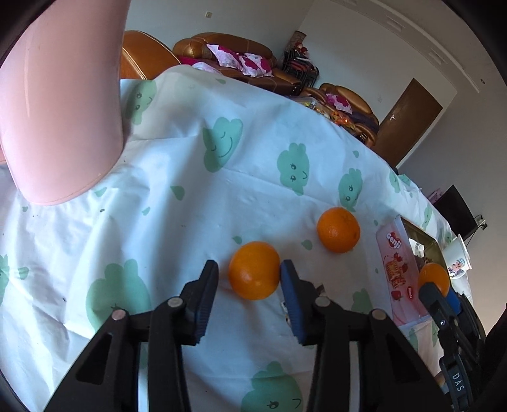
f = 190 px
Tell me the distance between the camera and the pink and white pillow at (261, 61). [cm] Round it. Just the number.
218
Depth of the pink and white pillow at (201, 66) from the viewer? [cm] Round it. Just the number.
91
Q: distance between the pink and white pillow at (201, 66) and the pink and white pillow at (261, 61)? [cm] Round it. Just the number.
191
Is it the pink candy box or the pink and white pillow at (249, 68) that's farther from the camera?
pink and white pillow
